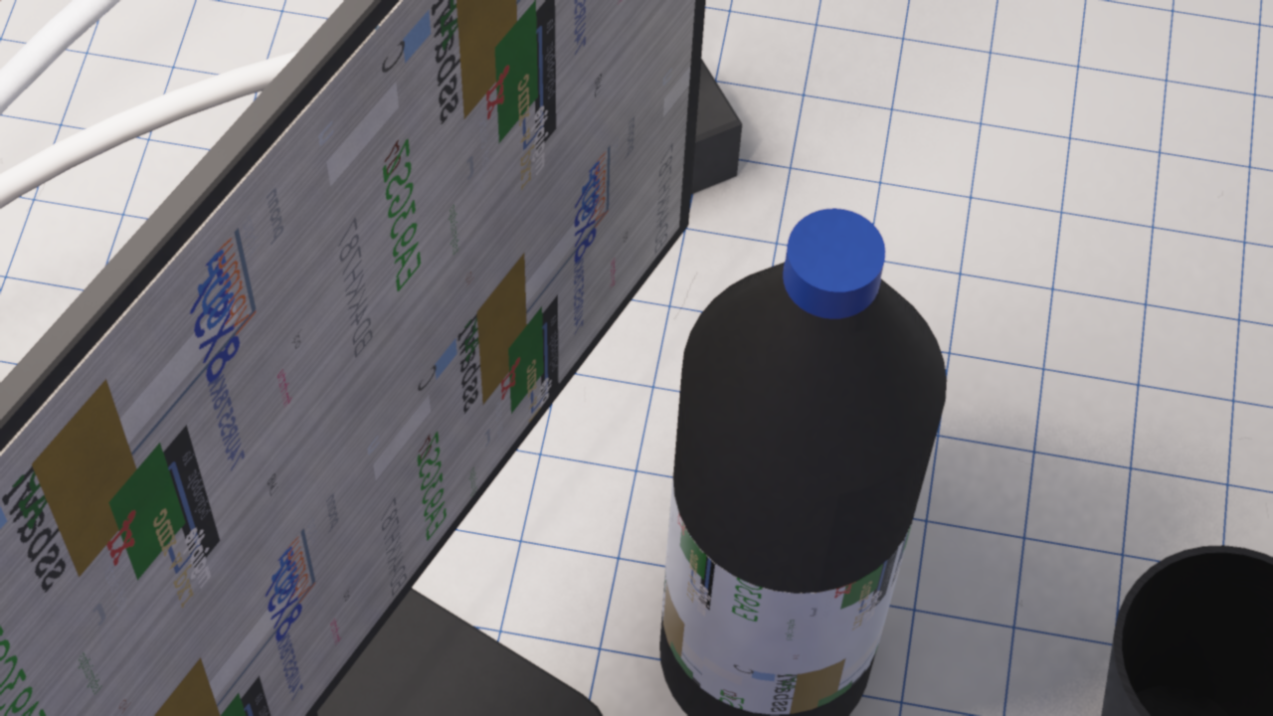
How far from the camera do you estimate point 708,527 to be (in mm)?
847

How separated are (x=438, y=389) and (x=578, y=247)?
3.45 inches

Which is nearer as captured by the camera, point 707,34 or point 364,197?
point 364,197

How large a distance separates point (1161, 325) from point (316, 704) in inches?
16.99

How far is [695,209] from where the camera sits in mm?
1122

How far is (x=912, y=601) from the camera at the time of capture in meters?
1.03

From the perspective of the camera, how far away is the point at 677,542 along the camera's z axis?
2.925ft

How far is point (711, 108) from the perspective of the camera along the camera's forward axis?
109.4 cm

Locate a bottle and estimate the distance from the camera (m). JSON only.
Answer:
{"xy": [796, 477], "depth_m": 0.789}

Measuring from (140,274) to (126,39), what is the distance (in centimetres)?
59.7

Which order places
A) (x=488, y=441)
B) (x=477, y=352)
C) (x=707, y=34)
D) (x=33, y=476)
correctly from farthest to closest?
(x=707, y=34) → (x=488, y=441) → (x=477, y=352) → (x=33, y=476)

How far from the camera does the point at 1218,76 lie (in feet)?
3.82

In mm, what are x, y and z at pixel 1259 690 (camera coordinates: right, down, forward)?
(247, 132, 976)

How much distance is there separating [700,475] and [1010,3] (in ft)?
1.46

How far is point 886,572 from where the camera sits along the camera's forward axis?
87.8cm

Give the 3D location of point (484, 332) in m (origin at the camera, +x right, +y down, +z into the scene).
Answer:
(-0.052, -0.009, 0.837)

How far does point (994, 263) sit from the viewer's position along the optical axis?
3.646 ft

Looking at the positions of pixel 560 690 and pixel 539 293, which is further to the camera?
pixel 560 690
